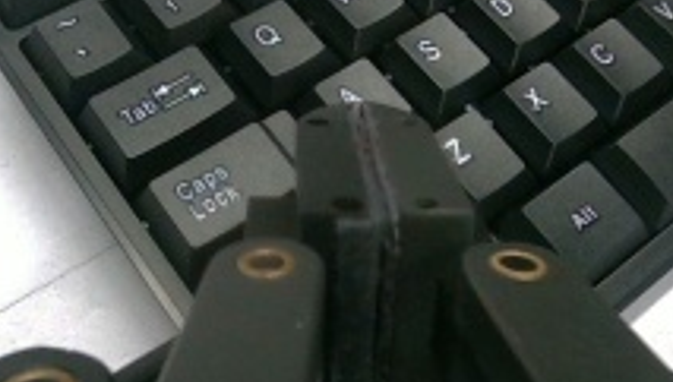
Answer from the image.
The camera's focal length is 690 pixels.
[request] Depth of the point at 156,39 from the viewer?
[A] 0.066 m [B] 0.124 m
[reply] B
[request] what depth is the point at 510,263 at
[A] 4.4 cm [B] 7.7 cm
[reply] B
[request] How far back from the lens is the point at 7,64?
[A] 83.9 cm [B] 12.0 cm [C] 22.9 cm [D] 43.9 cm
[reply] B
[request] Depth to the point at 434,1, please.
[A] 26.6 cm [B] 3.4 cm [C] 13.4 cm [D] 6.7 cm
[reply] C
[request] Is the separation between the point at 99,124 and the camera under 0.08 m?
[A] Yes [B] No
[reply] B
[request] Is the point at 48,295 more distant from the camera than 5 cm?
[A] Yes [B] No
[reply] A
